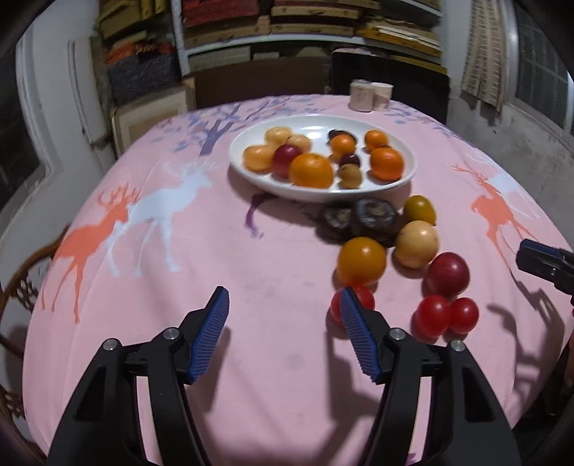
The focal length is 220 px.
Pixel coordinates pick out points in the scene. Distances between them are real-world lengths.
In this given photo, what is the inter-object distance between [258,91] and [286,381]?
1452 mm

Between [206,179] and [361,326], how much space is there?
0.900 ft

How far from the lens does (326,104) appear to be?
1.811ft

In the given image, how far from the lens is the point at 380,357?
6.4cm

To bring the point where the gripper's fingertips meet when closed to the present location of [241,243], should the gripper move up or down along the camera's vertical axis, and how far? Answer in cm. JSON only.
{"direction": "up", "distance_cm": 2.8}

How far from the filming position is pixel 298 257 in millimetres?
187

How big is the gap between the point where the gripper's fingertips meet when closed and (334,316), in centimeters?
3.9

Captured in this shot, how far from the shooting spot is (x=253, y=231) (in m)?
0.210

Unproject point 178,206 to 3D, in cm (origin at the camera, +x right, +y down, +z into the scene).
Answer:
(-12.5, -3.5, 24.1)

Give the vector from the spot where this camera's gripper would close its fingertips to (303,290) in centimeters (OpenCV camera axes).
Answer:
(1.5, 0.7, 3.5)

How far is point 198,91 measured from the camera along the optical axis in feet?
3.589

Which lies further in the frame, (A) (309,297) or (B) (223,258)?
(B) (223,258)

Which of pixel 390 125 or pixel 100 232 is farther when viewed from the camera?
pixel 390 125

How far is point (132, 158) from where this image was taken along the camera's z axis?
370 mm

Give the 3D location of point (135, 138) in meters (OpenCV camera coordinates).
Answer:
(-0.993, -0.658, 1.130)

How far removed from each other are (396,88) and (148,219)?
161.0 centimetres

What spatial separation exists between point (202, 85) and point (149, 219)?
1301mm

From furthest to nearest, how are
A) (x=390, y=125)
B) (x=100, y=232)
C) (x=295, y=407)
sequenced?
(x=390, y=125), (x=100, y=232), (x=295, y=407)

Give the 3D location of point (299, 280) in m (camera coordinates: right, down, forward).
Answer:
(0.012, 0.035, 0.171)

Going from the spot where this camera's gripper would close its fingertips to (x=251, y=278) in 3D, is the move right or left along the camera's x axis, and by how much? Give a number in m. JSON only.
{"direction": "left", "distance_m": 0.026}

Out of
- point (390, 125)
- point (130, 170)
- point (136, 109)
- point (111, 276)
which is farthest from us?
point (136, 109)

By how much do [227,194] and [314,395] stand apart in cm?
22.7

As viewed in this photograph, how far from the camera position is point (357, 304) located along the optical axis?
0.097 m

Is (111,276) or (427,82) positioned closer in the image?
(111,276)

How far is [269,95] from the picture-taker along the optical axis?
1187 millimetres

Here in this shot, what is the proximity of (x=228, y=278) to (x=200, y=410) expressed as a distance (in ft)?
0.348

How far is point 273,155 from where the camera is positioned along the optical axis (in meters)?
0.246
